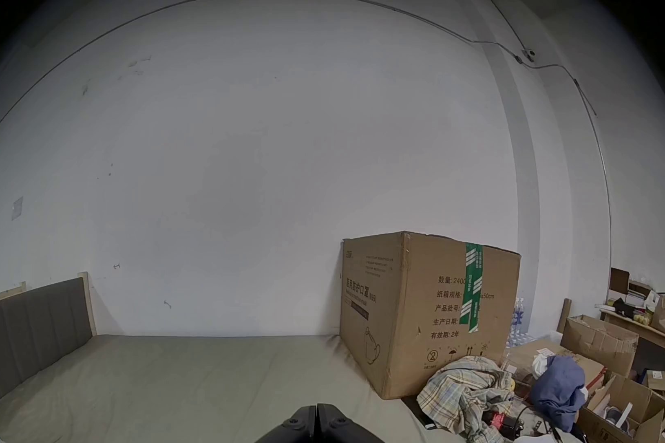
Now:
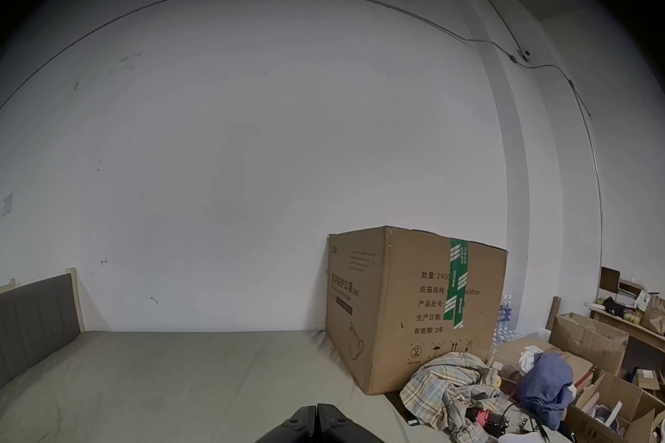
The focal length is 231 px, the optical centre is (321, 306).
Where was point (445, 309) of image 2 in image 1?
[461, 313]
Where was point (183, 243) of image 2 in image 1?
[197, 248]
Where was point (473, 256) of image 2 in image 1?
[488, 260]
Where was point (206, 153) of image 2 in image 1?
[219, 158]
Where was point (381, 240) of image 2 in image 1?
[399, 245]
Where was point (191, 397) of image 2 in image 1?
[207, 401]
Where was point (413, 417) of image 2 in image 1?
[430, 421]
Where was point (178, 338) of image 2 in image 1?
[192, 343]
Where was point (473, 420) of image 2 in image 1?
[489, 423]
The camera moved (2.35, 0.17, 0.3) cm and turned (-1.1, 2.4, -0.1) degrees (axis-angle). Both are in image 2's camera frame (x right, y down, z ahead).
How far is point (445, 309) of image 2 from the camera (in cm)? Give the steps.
Same point in image 1: (461, 313)
Lens distortion: too large to triangulate
Depth by eye ≈ 64.9 cm
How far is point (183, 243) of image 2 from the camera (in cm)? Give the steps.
Same point in image 1: (197, 248)
Lens distortion: too large to triangulate
Depth by eye ≈ 98.9 cm
